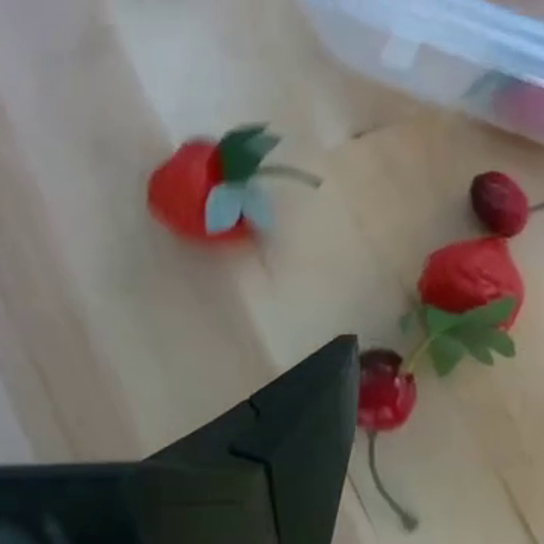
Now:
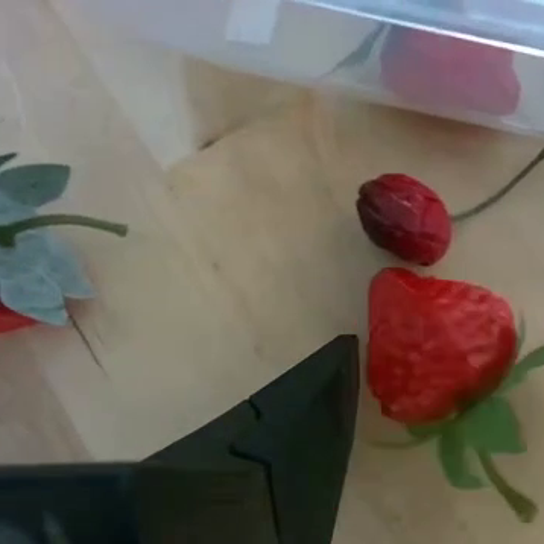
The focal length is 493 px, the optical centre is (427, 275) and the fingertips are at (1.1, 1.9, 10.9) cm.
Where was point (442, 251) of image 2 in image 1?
[521, 228]
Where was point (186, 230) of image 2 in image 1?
[338, 193]
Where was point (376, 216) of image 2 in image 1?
[485, 197]
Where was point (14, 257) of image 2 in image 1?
[251, 190]
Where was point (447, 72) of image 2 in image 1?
[536, 109]
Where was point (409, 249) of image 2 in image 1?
[501, 223]
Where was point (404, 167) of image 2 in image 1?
[496, 170]
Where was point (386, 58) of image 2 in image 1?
[496, 95]
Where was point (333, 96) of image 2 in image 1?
[453, 115]
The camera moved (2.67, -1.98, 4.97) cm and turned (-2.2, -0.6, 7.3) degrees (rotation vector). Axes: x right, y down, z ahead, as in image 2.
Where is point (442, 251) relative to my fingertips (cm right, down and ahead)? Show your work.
Match in image 1: (521, 228)
Lens distortion: small
With the camera's turn undone = (521, 228) rotated by (2.2, 0.6, -7.3) degrees = (519, 197)
Shift in x = 519 − 442 = 77 px
Pixels from centre = 519 − 427 = 92 px
Depth = (focal length × move right − pixels from centre × move ahead) / shift = (493 × 2.67 − 92 × 4.97) / 77 = (1316.31 − 457.24) / 77 = 859.07 / 77 = 11.2 cm
Right of the camera = (x − centre x) × depth / focal length = (442 − 427) × 11.2 / 493 = 0.3 cm
Down from the camera = (y − centre y) × depth / focal length = (251 − 275) × 11.2 / 493 = -0.5 cm
Offset = (right, down, depth) − fingertips = (0.3, -0.5, 11.2) − (1.1, 1.9, 10.9) = (-0.8, -2.4, 0.3) cm
Between the fingers? no
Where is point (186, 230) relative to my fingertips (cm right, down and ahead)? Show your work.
Match in image 1: (338, 193)
Lens distortion: small
With the camera's turn undone = (338, 193) rotated by (2.2, 0.6, -7.3) degrees = (332, 185)
Shift in x = 332 − 186 = 146 px
Pixels from centre = 332 − 427 = -95 px
Depth = (focal length × move right − pixels from centre × move ahead) / shift = (493 × 2.67 − (-95) × 4.97) / 146 = (1316.31 − (-472.15)) / 146 = 1788.46 / 146 = 12.2 cm
Right of the camera = (x − centre x) × depth / focal length = (186 − 427) × 12.2 / 493 = -6.0 cm
Down from the camera = (y − centre y) × depth / focal length = (230 − 275) × 12.2 / 493 = -1.1 cm
Offset = (right, down, depth) − fingertips = (-6.0, -1.1, 12.2) − (1.1, 1.9, 10.9) = (-7.1, -3.0, 1.3) cm
Between the fingers? no
